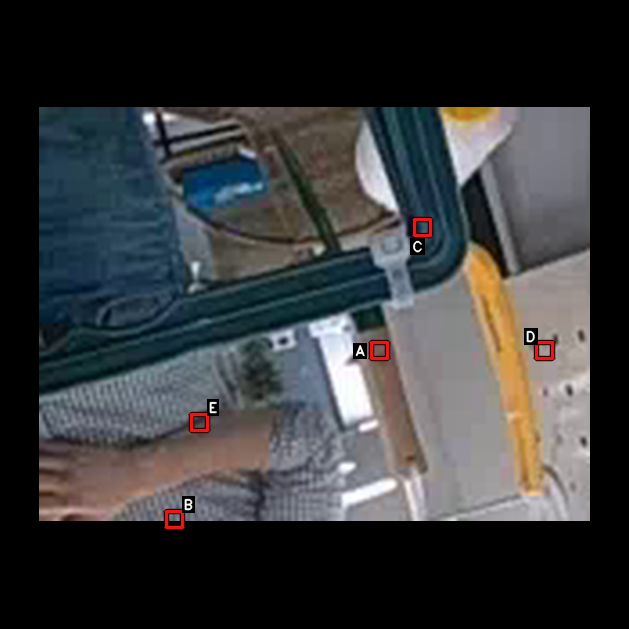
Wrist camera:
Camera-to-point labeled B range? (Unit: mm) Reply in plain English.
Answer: The point labeled B sits about 939 millimetres away.
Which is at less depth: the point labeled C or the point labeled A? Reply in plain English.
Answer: The point labeled C, I think.
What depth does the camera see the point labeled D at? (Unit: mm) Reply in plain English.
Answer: The depth is 421 millimetres.
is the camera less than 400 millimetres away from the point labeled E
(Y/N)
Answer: N
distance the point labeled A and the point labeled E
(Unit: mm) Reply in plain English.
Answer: Close to 508 millimetres.
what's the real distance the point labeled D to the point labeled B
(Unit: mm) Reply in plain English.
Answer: They're about 629 millimetres apart.
